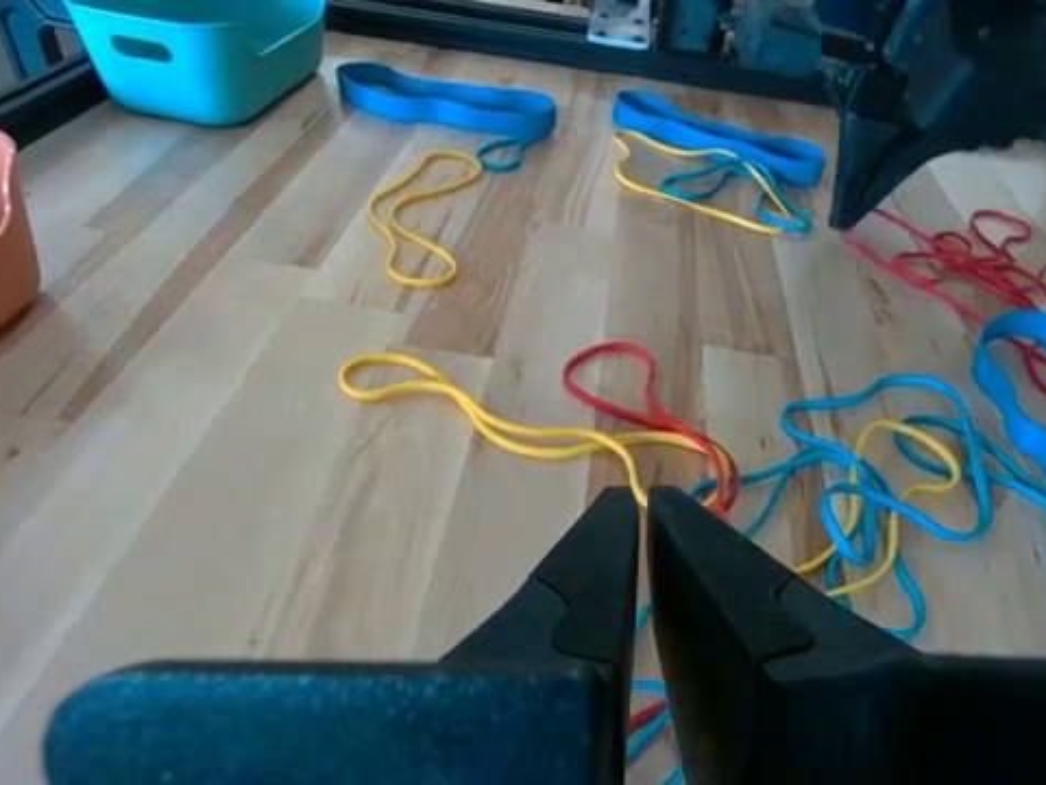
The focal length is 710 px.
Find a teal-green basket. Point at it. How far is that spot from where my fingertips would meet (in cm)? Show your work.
Where the fingertips would meet: pixel (647, 522), depth ≈ 11.0 cm
Teal-green basket: pixel (197, 57), depth ≈ 38.2 cm
Ahead = object depth - fingertip depth = 38.2 - 11.0 = 27.2 cm
Right of the fingertips ≈ -22.0 cm
Down from the fingertips ≈ -20.5 cm
Distance = √(ahead² + right² + down²) = √(27.2² + (-22.0)² + (-20.5)²) = 40.5 cm
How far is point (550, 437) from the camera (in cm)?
26.3
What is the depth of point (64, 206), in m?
0.34
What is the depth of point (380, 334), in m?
0.30
